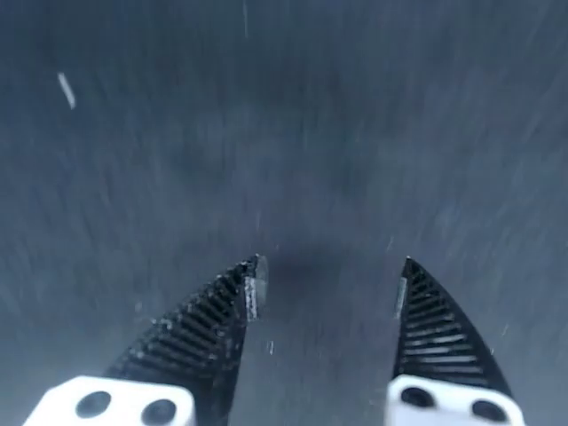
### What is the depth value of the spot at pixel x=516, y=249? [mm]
144 millimeters

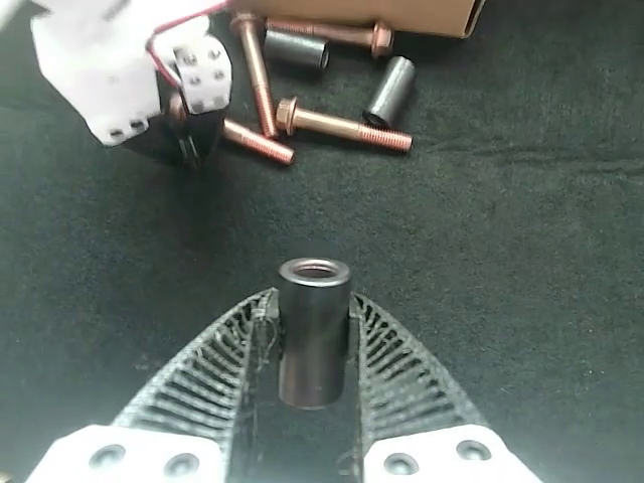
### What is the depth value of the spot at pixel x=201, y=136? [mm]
228 millimeters

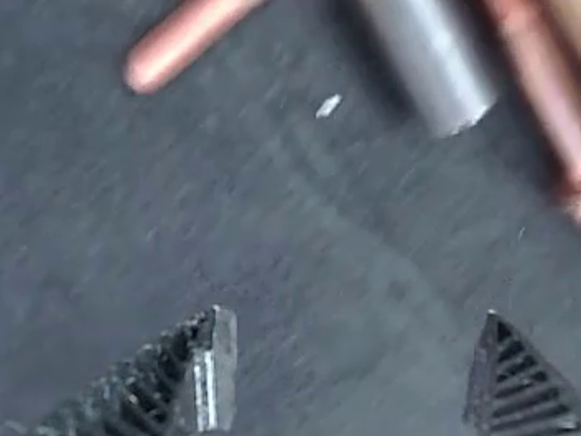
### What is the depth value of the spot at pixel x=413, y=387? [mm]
194 millimeters

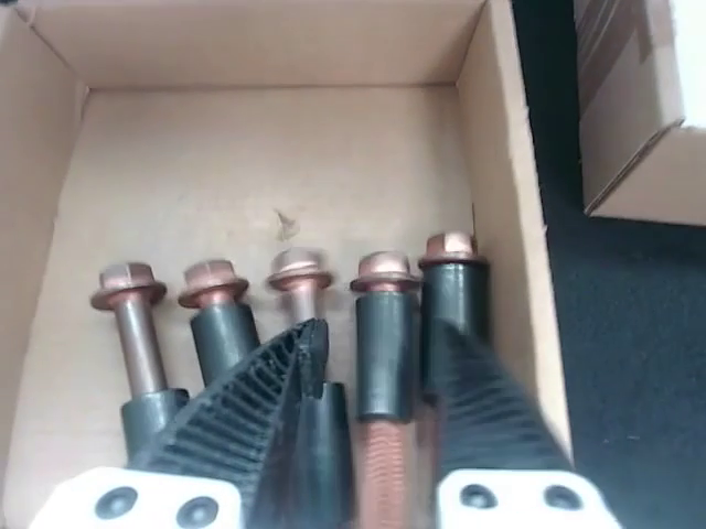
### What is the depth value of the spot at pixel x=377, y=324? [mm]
124 millimeters

